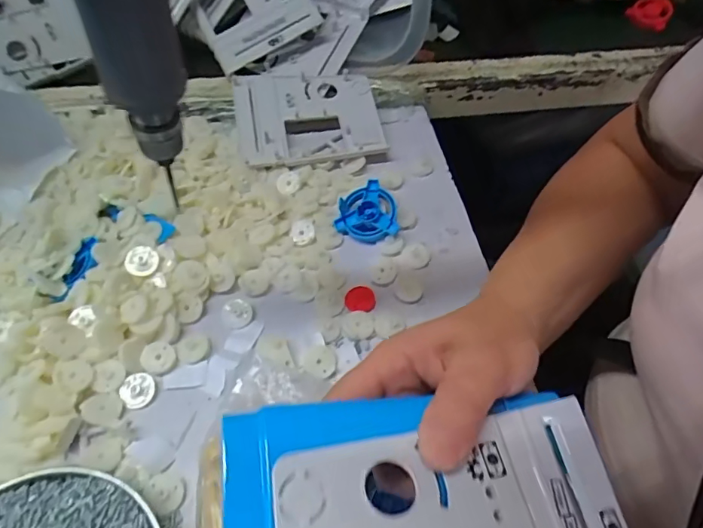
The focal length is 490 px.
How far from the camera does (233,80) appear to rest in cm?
50.9

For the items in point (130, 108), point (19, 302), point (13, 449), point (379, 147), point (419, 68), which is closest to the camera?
point (130, 108)

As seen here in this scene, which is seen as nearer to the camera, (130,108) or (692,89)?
(130,108)

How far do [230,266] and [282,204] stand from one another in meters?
0.085

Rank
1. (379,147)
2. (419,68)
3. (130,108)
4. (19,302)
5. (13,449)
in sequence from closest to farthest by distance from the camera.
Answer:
(130,108)
(13,449)
(19,302)
(379,147)
(419,68)

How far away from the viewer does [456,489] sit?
0.646 feet

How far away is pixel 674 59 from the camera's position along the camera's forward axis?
1.099 ft

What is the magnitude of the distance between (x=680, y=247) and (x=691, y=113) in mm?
101

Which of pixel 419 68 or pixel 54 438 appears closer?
pixel 54 438

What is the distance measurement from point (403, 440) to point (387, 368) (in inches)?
1.40

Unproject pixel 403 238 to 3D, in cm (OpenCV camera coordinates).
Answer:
(4.4, -2.2, 42.0)

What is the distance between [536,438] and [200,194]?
13.09 inches

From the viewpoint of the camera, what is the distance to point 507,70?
56.7 centimetres

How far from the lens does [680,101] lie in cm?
30.6

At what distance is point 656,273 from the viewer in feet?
0.860

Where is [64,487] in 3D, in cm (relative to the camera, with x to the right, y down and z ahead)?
(-16.2, 12.6, 27.9)

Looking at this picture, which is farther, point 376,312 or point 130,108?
point 376,312

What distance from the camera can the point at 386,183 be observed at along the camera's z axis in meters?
0.464

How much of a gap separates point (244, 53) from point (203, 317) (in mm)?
318

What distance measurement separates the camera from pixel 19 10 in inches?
20.73

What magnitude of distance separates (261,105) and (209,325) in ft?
0.811

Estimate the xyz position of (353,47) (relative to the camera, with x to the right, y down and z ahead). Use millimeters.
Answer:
(2, -240, 547)

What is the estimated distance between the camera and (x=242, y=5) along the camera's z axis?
0.580 metres
